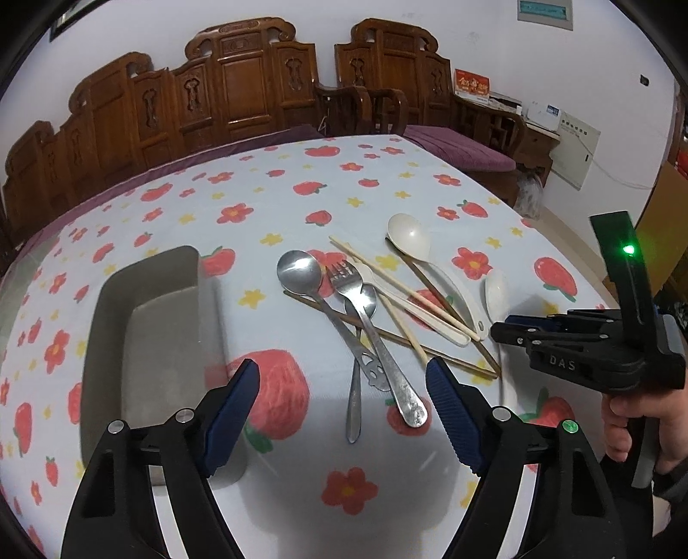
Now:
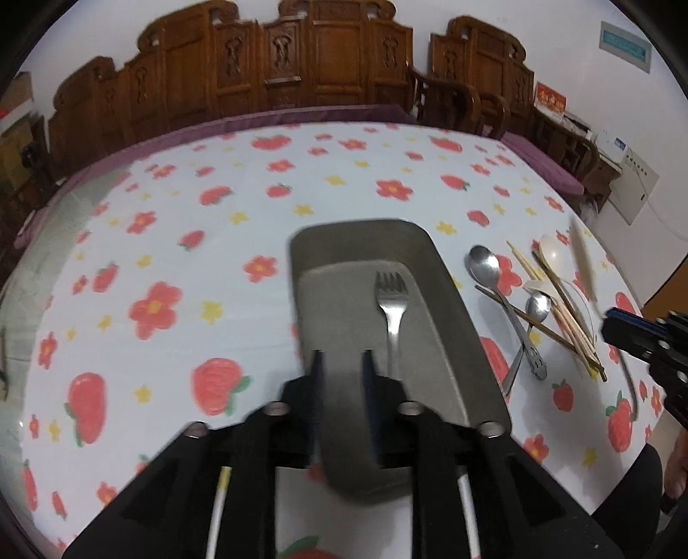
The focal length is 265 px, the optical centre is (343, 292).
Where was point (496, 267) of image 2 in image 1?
[303, 269]
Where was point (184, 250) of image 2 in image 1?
[76, 303]
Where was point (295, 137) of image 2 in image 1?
[176, 183]
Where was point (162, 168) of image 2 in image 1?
[79, 231]
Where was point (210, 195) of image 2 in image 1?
[100, 253]
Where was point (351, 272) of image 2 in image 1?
[164, 302]
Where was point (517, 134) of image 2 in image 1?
[439, 126]
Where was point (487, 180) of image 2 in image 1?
[354, 176]
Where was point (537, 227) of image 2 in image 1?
[404, 208]
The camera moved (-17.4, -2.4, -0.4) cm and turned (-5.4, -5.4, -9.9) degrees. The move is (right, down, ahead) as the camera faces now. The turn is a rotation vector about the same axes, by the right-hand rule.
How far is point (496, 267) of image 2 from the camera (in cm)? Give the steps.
In image 1: (303, 269)
Lens distortion: too large to triangulate
Estimated depth ≈ 24.9 cm
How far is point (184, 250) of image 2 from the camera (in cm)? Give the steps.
In image 1: (76, 303)
Lens distortion: too large to triangulate
Estimated depth ≈ 27.0 cm
